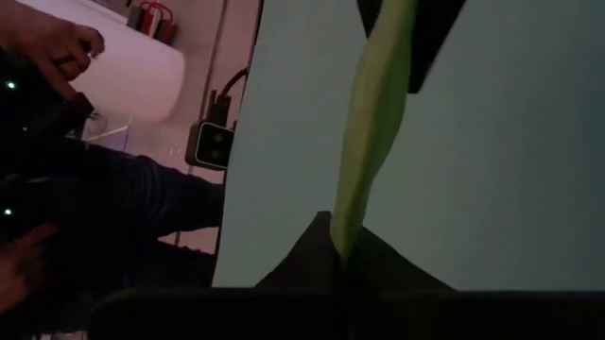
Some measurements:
Is it the point at x=530, y=125 or the point at x=306, y=32 that's farther from the camera?
the point at x=306, y=32
In this picture, how far from the camera is the point at x=448, y=168?
7.4 in
How much distance separates the camera from the point at x=576, y=83?
6.0 in
The point at x=578, y=88 to the point at x=448, y=168, how far?
2.8 in
What's the distance to the point at x=578, y=88 from the camera position?
6.0 in
Tell me the distance between the camera and the point at x=490, y=207.
6.7 in
Looking at this photo, what's the depth of the point at x=544, y=79?
6.4 in
